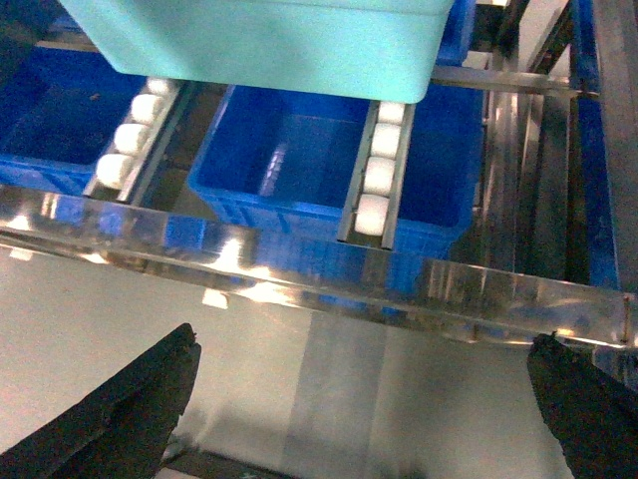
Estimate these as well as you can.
In this picture, how far from the camera is the spot at (x=604, y=456)? 3.0 inches
Who's farther from the camera here, the bin at (x=270, y=36) or the spot at (x=580, y=386)? the bin at (x=270, y=36)
Give the depth of the spot at (x=394, y=232) relative to the camera. 11.9 inches
How far is the spot at (x=612, y=102) from me, looking through this camera? 13.4 inches
depth from camera for the spot at (x=355, y=400) 32.3 inches
Could you work out the distance between the spot at (x=603, y=462) and the bin at (x=270, y=36)? 12.3 inches
What's the z-distance of the spot at (x=603, y=462) from the camera? 3.0 inches
